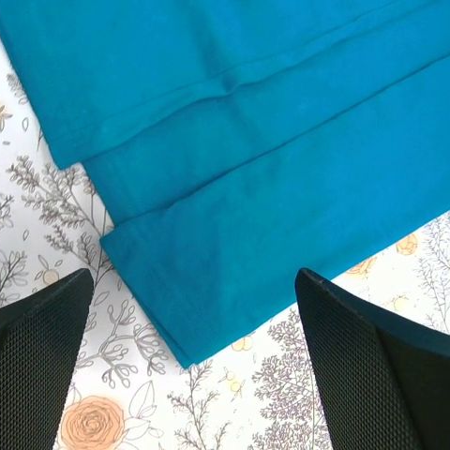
Does aligning the hand with the teal cloth @ (x=257, y=141) involve moving right?
(a) No (b) Yes

b

How far should I advance the hand so its fingertips are level with the teal cloth @ (x=257, y=141)?
(a) 0.104 meters (b) 0.152 meters (c) 0.071 meters

a

